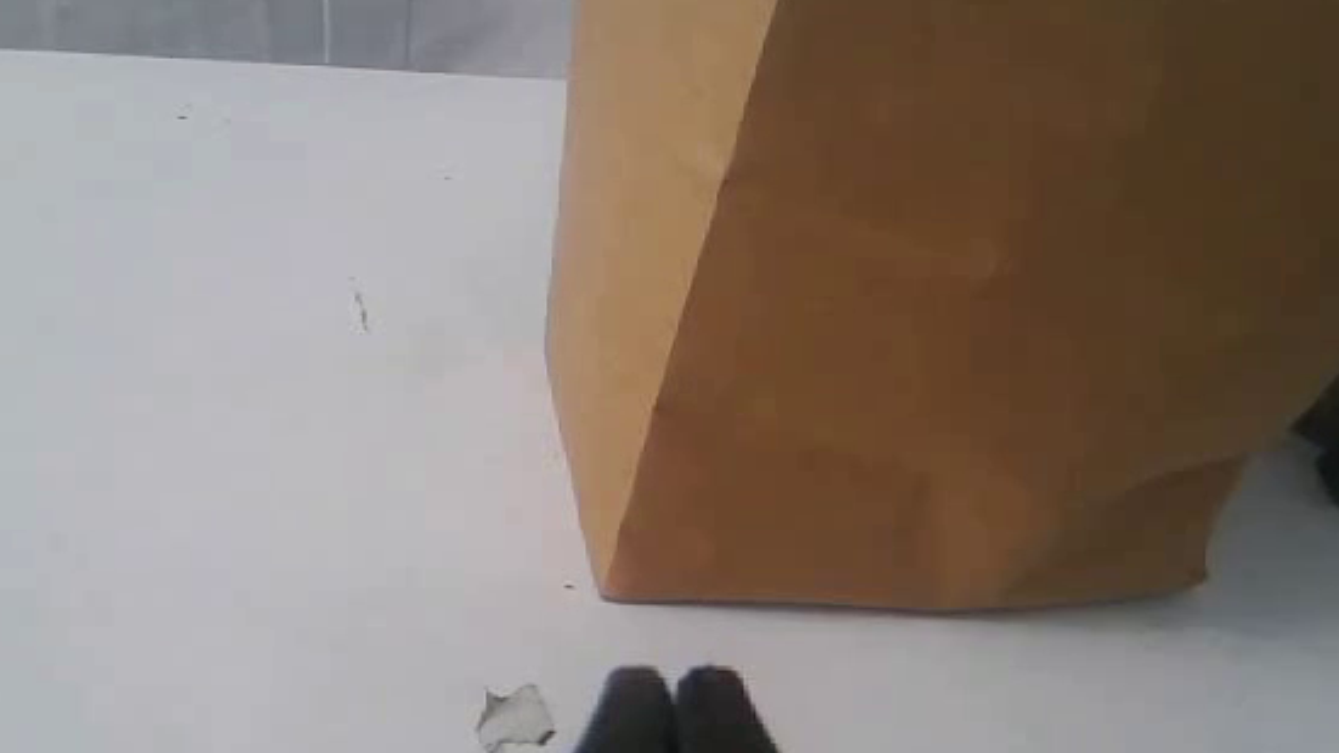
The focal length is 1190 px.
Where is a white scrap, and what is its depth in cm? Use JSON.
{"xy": [516, 722], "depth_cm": 31.0}
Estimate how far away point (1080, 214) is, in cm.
26.6
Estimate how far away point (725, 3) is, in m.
0.245
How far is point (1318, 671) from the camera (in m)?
0.391
